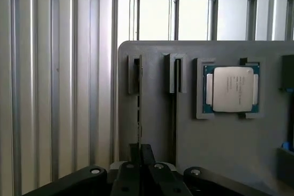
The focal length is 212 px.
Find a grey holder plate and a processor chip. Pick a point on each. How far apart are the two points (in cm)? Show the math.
Grey holder plate: at (160, 118), depth ≈ 21.0 cm
Processor chip: at (230, 89), depth ≈ 19.5 cm
Gap across the image ≈ 6.9 cm
Depth gap = 21.0 − 19.5 = 1.5 cm
Total distance = √(gap across the image² + depth gap²) = √(6.9² + 1.5²) = 7.1 cm
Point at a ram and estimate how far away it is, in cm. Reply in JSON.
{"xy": [138, 103], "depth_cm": 20.9}
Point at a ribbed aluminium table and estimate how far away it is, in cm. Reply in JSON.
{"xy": [31, 92], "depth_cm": 21.5}
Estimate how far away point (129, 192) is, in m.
0.084
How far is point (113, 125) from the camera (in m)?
0.217
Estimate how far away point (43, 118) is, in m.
0.216
